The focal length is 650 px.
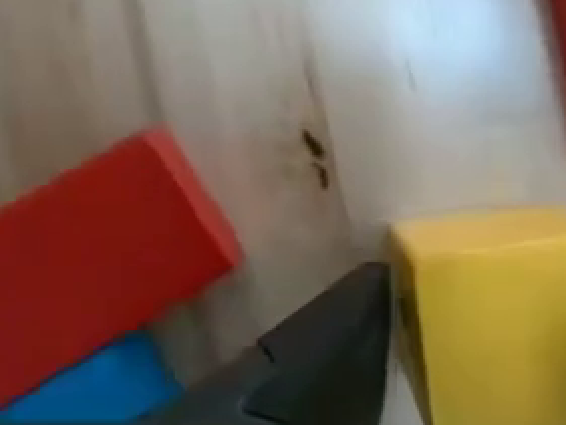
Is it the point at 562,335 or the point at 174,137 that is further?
the point at 174,137

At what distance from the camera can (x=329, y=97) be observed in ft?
0.368

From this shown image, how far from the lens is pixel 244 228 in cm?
11.6

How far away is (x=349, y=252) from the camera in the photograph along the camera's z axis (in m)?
0.116

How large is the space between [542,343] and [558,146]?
43 mm

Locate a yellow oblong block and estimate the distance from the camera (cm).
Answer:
(512, 323), 8.3 cm

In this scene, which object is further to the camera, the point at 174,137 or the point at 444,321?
the point at 174,137

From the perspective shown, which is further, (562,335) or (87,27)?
(87,27)

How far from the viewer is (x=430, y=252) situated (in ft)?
0.280

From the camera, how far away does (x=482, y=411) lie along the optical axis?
85mm

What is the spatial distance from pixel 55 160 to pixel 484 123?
0.072 m

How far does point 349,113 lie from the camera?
11.2 cm

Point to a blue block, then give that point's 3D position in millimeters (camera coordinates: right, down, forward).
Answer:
[83,385], at (-28, 25, 106)

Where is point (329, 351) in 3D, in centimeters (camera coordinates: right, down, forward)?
(0.6, 1.6, 7.5)

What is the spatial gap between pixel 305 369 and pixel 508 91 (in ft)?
0.214

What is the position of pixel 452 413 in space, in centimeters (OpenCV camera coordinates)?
(2.3, 2.7, 8.6)

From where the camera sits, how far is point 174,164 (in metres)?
0.105

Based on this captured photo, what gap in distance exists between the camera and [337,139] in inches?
4.45
